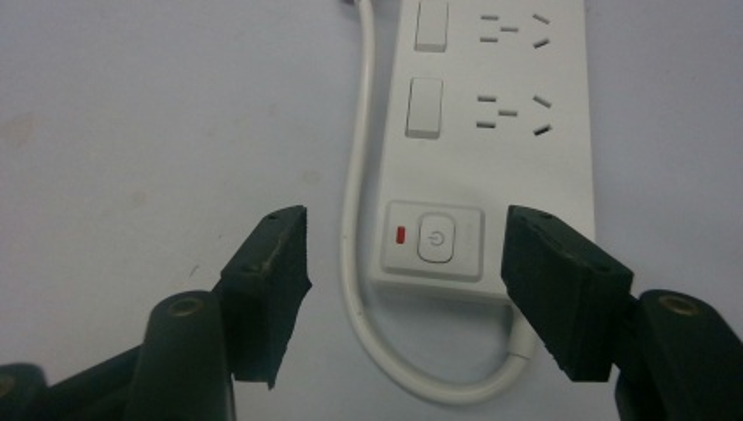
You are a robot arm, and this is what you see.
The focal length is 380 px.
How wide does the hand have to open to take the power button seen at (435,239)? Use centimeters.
1.2 centimeters
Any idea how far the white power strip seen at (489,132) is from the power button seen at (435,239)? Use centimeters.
5.1 centimeters
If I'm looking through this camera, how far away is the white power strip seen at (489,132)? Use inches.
6.1 inches
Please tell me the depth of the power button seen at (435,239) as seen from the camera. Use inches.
5.6 inches
